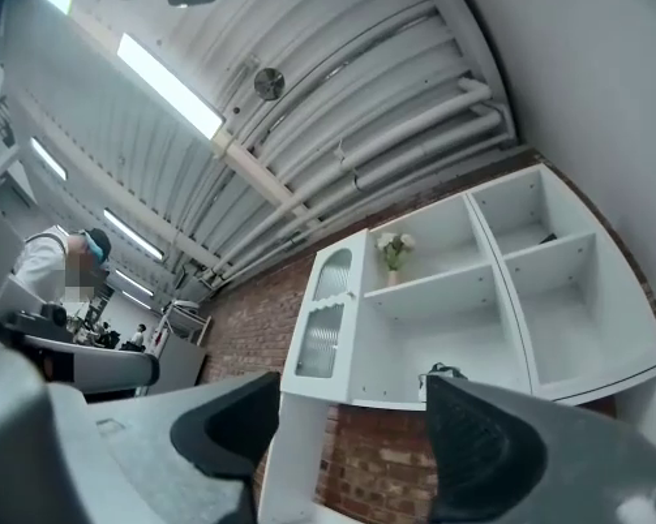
Question: Which one is more distant from the lens: the point at <178, 290> or the point at <406, 344>?
Answer: The point at <178, 290>

Question: Which one is more distant from the lens: the point at <193, 355> or the point at <221, 249>?
Answer: The point at <221, 249>

Question: Which one is more distant from the lens: the point at <245, 200> or the point at <196, 293>?
Answer: The point at <196, 293>

